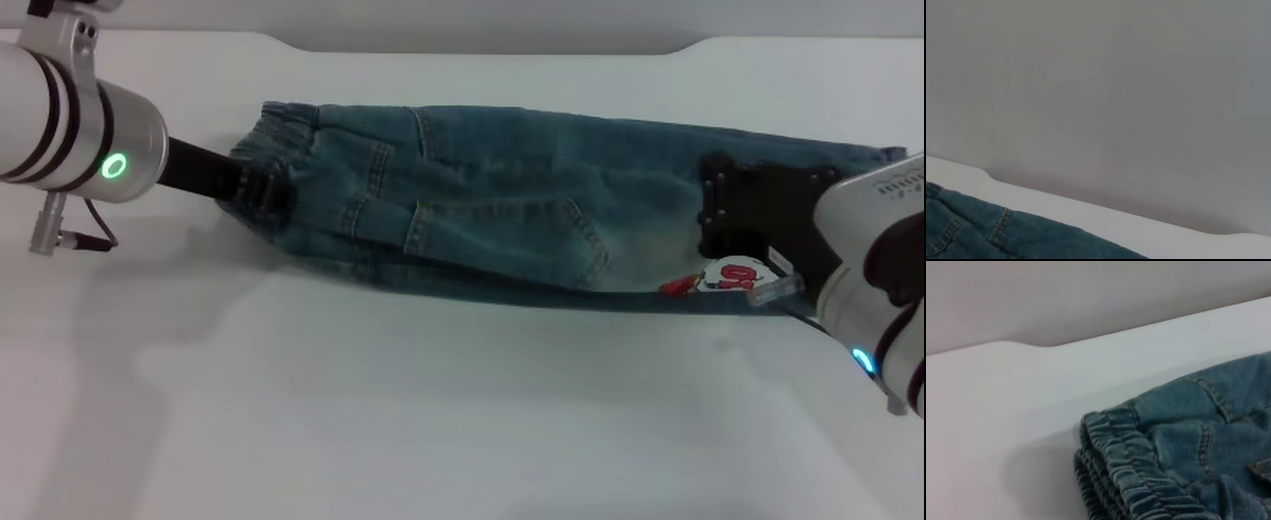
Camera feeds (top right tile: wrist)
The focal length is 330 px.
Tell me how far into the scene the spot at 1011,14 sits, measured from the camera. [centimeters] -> Roughly 42.2cm.
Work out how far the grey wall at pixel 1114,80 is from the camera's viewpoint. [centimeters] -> Roughly 39.7cm.
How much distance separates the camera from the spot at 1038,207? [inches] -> Roughly 16.7in.
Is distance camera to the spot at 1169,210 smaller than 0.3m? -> No.
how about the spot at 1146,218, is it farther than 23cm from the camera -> Yes.
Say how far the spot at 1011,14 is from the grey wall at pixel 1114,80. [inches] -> Roughly 6.3in.
